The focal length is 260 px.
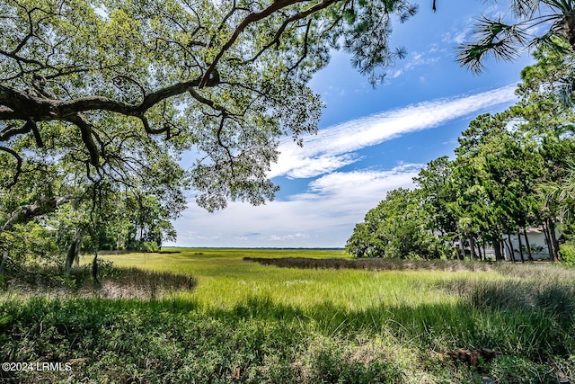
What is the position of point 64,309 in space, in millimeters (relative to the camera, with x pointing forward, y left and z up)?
(4531, 3930, -2072)

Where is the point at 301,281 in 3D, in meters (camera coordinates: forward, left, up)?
(10.93, -0.59, -3.81)

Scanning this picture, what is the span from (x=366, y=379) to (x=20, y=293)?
30.1ft

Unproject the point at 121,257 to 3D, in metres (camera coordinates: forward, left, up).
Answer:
(32.97, 21.23, -8.40)

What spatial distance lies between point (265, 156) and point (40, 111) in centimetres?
593

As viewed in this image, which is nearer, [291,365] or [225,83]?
[291,365]

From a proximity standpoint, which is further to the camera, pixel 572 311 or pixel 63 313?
pixel 572 311

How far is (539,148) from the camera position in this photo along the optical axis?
54.0 ft

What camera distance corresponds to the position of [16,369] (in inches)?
114

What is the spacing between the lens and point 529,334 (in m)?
3.79

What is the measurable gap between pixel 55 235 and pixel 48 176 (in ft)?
16.6

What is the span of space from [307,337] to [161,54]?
6.98m

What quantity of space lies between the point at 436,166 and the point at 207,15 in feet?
85.3

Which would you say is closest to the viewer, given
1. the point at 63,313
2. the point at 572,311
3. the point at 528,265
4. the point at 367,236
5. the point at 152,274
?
the point at 63,313

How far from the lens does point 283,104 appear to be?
717cm

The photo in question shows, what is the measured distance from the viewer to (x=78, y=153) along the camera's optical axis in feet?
28.6

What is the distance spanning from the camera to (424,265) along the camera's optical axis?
57.6 ft

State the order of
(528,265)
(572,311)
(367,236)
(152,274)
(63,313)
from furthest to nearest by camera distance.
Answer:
(367,236) > (528,265) > (152,274) > (572,311) > (63,313)

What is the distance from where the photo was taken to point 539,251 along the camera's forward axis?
32.7m

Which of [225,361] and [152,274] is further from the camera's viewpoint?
[152,274]

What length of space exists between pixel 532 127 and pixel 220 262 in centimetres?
2829

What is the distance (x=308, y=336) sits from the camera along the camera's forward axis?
387 centimetres

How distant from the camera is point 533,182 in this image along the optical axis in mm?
17625
